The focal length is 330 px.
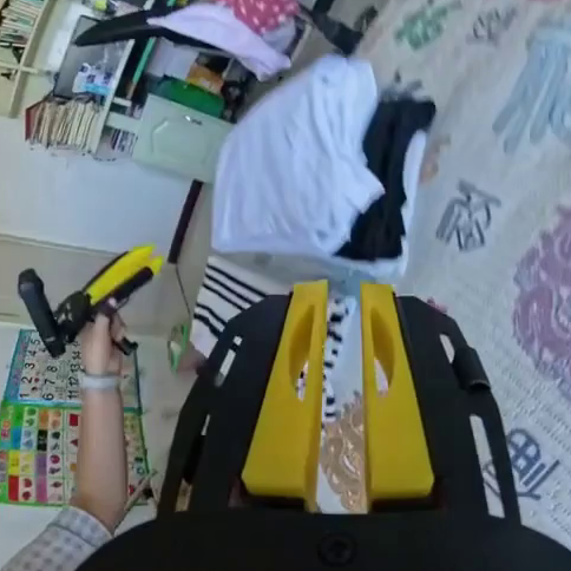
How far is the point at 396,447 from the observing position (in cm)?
6.2

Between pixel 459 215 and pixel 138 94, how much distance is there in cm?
215.7

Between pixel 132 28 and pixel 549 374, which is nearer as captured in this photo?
pixel 549 374

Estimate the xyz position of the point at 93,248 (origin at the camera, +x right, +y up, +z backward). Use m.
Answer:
(-1.707, 0.328, -2.721)

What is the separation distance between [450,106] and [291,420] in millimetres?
345

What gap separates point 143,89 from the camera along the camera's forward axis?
179.9 cm

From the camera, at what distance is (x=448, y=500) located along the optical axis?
0.05m

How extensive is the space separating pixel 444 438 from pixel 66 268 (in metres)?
2.95

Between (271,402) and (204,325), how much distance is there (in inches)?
20.30

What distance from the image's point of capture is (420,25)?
33.6 cm

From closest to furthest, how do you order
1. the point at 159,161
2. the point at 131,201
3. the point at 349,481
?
the point at 349,481
the point at 159,161
the point at 131,201

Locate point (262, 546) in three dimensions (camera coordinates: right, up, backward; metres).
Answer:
(-0.005, -0.042, -0.045)

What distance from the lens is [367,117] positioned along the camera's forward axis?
304 millimetres

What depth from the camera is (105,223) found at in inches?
104.05

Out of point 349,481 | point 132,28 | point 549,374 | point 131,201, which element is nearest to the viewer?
point 549,374

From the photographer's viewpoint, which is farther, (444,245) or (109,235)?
(109,235)

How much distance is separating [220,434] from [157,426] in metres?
1.78

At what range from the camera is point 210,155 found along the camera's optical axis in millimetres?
2037

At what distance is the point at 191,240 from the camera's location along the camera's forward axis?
9.175 ft

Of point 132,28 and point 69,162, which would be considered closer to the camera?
point 132,28

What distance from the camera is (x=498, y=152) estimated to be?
0.25 metres

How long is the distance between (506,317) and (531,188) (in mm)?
119

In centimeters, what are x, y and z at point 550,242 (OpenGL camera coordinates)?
(21.4, 3.8, -21.4)
